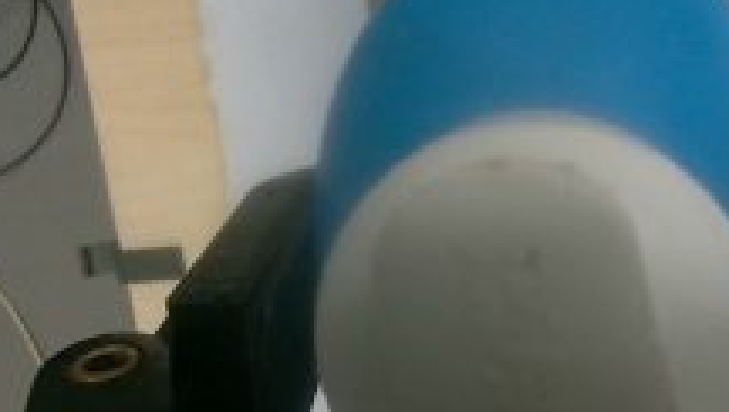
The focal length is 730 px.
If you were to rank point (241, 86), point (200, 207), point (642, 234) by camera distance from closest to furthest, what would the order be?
point (642, 234) → point (241, 86) → point (200, 207)

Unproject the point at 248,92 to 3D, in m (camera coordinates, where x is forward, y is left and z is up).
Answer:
(0.397, 0.061, 0.061)

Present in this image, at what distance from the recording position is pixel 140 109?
42.3cm

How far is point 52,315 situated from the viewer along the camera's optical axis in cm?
110.7

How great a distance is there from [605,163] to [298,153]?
0.34 meters

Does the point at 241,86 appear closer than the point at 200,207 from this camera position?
Yes

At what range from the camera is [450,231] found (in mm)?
64

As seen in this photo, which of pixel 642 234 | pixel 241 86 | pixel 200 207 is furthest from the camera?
pixel 200 207

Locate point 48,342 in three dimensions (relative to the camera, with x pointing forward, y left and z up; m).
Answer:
(1.118, 0.448, -0.195)

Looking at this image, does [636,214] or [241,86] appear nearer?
[636,214]

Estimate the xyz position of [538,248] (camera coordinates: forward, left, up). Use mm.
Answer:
(63, -15, -4)

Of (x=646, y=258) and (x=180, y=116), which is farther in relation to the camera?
(x=180, y=116)

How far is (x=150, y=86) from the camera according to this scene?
1.372 feet

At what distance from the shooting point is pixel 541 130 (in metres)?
0.06

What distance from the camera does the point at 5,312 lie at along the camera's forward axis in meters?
1.12

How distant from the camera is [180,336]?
0.07 metres

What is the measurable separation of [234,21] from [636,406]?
35.8 centimetres

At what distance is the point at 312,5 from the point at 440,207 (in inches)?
13.10

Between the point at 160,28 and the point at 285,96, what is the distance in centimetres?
8.1

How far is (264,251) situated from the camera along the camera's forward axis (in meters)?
0.08

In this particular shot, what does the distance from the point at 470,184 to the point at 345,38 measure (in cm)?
32.6

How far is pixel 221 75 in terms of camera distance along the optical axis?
0.40 m

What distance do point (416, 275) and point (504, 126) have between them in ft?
0.05
